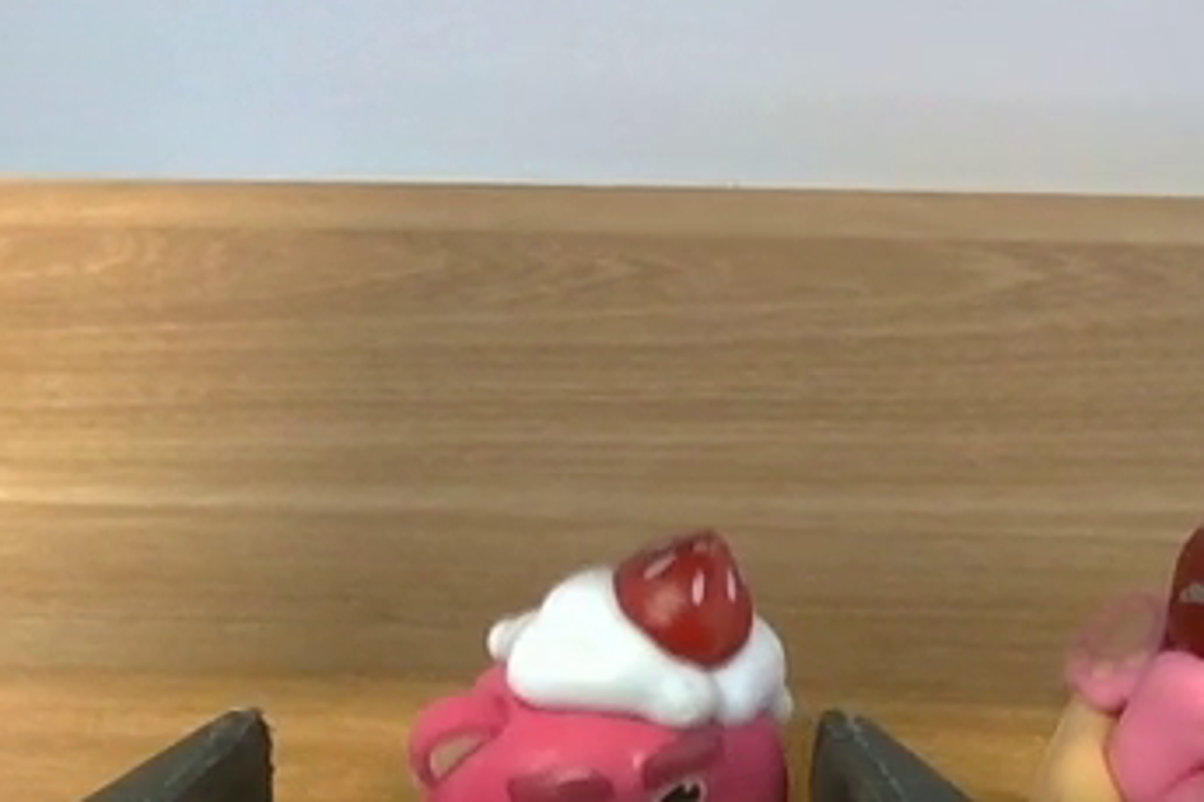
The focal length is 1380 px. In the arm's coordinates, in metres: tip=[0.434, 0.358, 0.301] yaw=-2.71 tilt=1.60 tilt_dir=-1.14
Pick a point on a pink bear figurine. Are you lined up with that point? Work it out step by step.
Pink bear figurine: at (603, 786)
Where the gripper would land, going straight down: (538, 748)
Error right in the picture ≈ 0.008 m
Error up in the picture ≈ -0.017 m
Picture right, in the arm's axes = (cos(yaw), sin(yaw)) = (cos(-2.71), sin(-2.71)) = (-0.908, -0.418)
Picture up, in the arm's axes = (-sin(yaw), cos(yaw)) = (0.418, -0.908)
Move = error right × picture right + error up × picture up = 0.008 × (-0.908, -0.418) + (-0.017) × (0.418, -0.908) = (-0.014, 0.012) m
New position = tip + move = (0.434, 0.358) + (-0.014, 0.012) = (0.420, 0.370) m
Distance to move = √((-0.014)² + 0.012²) = 0.018 m
Lined up (within 0.02 m)? 0.018 < 0.02, so yes
